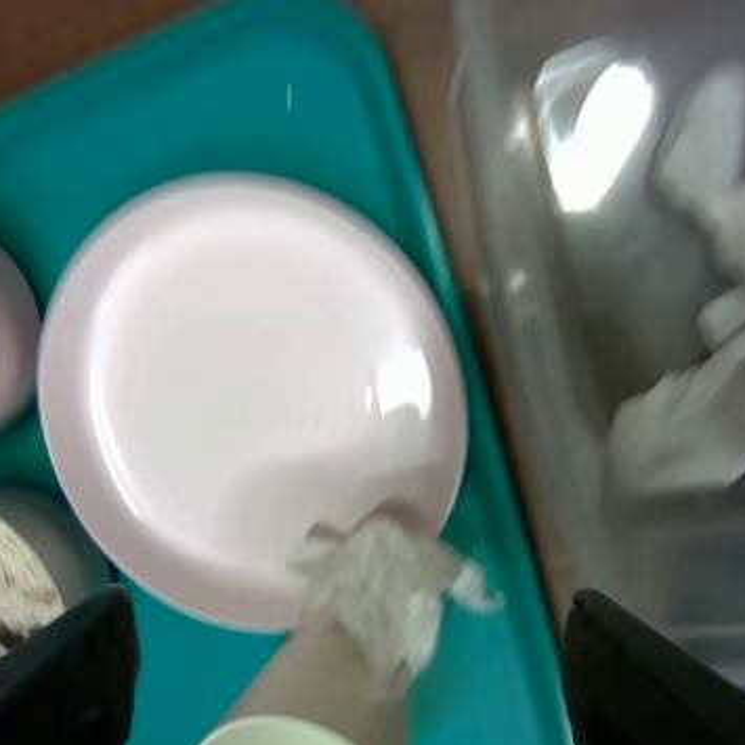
Query: If I wanted my jaws lined up with the plate at pixel 252,385, how far would I slide sideways? Measure in cm. Format: JSON Use signs: + is right.
Result: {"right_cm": -4.1}
Query: Teleop check — nudging the hand 43 centimeters forward, would it still be short of the plate at pixel 252,385? Format: JSON
Result: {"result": false}
